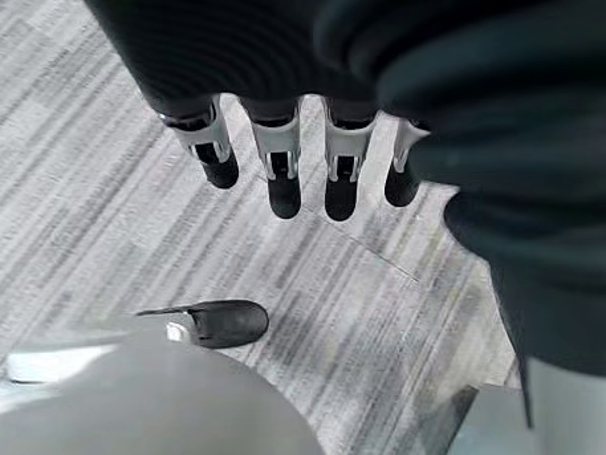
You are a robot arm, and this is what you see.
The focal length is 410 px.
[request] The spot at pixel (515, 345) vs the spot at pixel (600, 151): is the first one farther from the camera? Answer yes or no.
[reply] yes
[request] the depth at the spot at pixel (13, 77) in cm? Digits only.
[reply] 56.2
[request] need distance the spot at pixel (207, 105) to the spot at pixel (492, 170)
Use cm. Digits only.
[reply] 8.4
